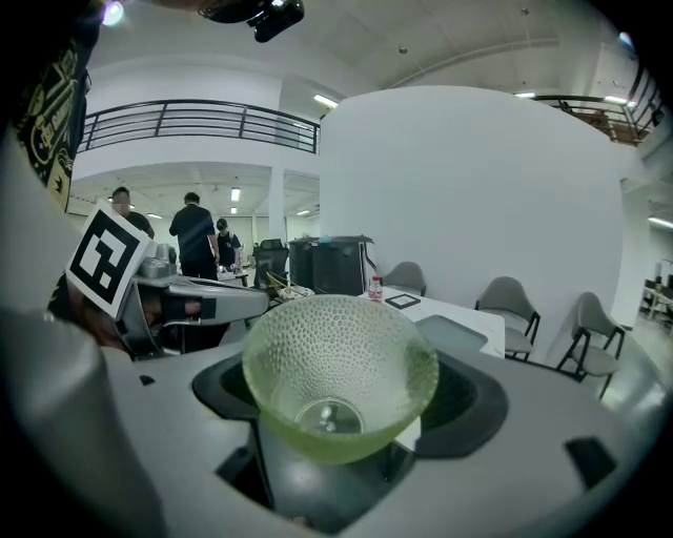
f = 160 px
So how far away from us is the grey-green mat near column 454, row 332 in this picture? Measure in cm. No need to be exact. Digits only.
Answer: 47
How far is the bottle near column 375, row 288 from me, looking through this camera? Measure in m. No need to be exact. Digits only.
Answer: 0.66
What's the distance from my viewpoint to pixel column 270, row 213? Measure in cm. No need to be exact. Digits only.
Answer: 251
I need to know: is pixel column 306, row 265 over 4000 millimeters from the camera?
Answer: no
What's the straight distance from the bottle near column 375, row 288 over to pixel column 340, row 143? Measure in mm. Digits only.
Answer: 2706
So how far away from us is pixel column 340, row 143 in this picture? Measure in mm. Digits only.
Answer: 2292
